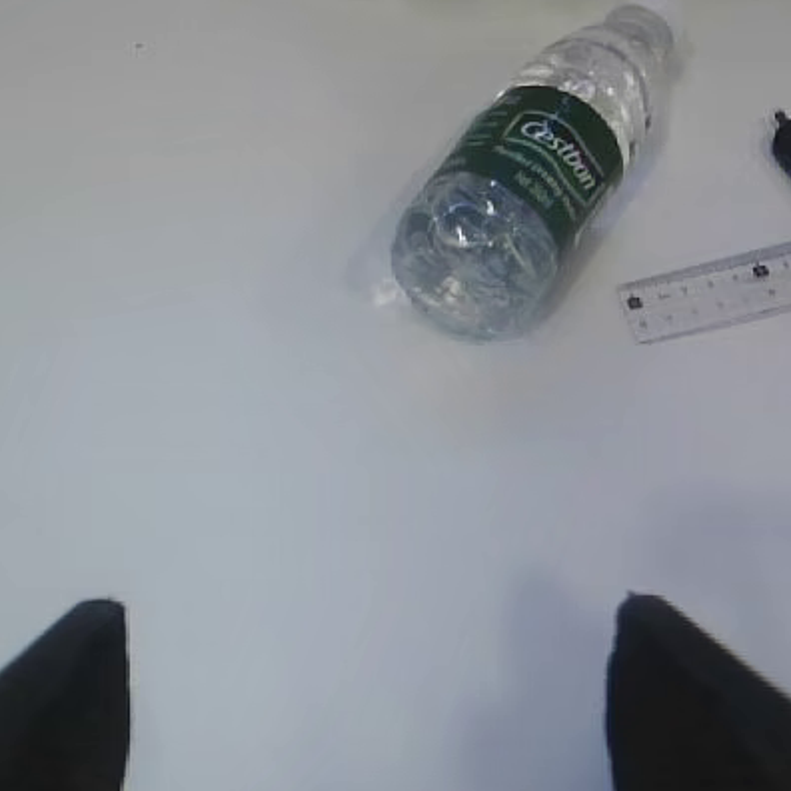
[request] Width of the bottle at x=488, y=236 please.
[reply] approximately 57 mm
